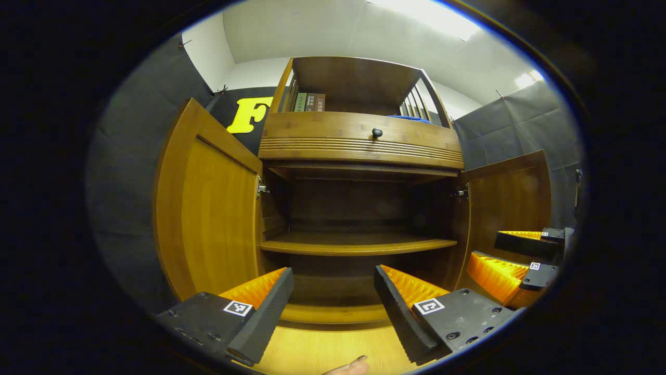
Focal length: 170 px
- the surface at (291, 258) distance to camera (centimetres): 69
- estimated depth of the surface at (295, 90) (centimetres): 63
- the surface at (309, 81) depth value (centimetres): 66
